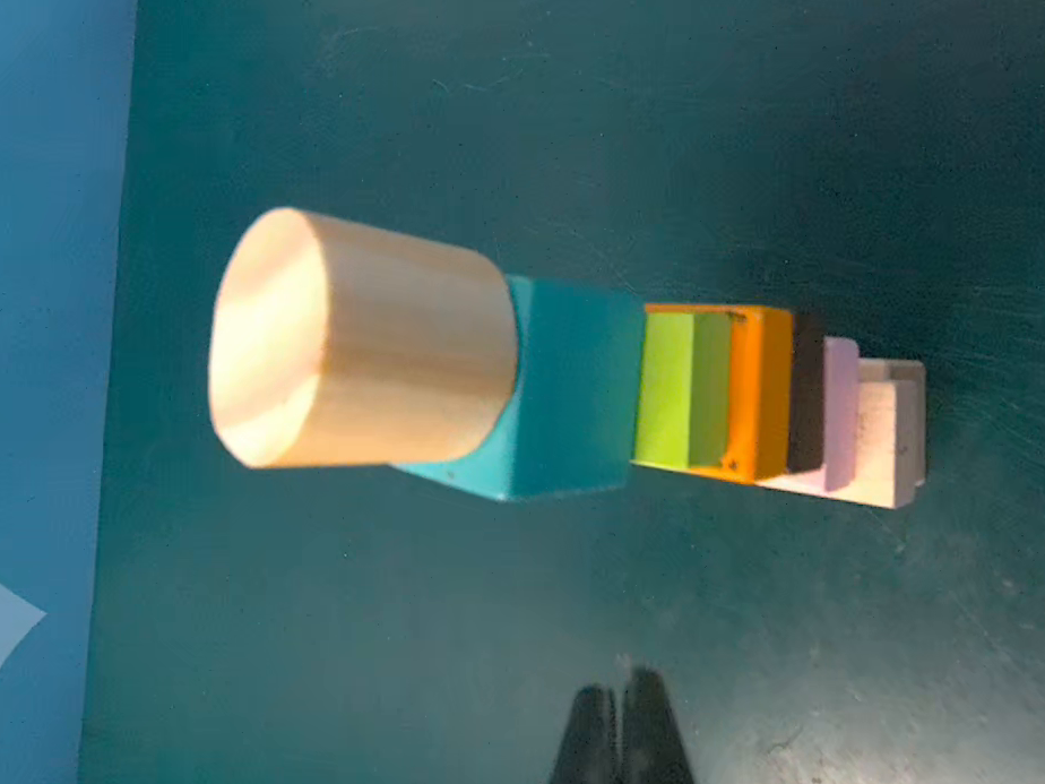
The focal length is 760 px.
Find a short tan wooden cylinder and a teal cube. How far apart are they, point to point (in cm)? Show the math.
Short tan wooden cylinder: at (361, 353), depth ≈ 9.1 cm
Teal cube: at (558, 447), depth ≈ 11.5 cm
Gap across the image ≈ 2.7 cm
Depth gap = 11.5 - 9.1 = 2.4 cm
Distance = sqrt(gap across the image^2 + depth gap^2) = sqrt(2.7^2 + 2.4^2) = 3.6 cm
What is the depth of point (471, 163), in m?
0.32
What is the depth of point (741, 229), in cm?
23.4
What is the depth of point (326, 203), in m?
0.39
